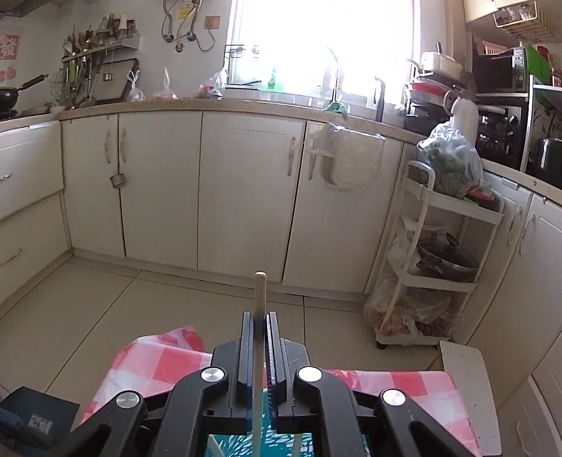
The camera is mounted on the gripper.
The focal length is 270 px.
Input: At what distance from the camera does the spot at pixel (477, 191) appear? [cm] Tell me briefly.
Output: 71.1 centimetres.
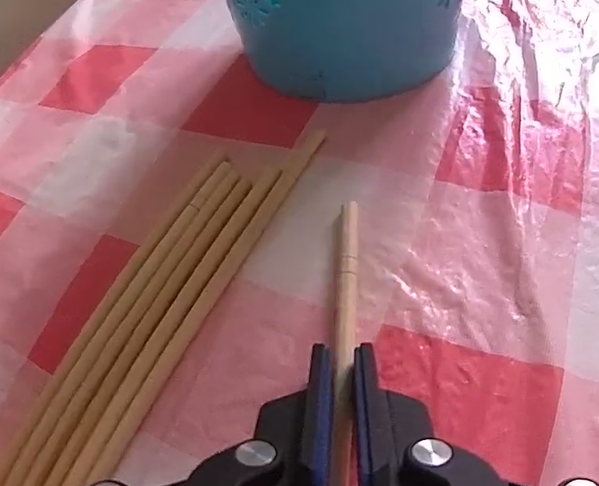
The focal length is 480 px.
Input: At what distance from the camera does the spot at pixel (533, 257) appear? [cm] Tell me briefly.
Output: 13.6 centimetres.
